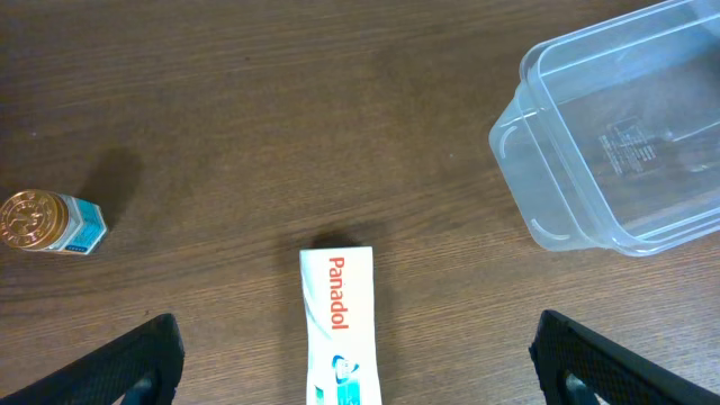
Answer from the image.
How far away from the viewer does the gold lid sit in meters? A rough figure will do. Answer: 0.23 m.
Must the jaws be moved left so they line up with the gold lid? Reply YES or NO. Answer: YES.
